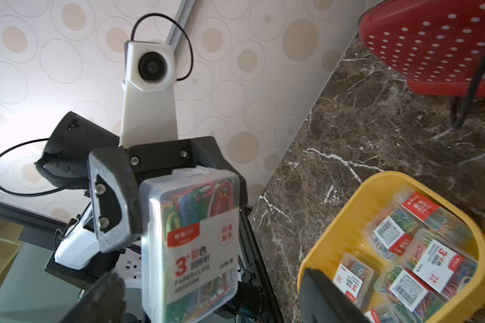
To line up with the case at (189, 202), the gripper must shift left.
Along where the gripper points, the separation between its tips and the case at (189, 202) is 29 mm.
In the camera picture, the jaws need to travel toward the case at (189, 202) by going up.
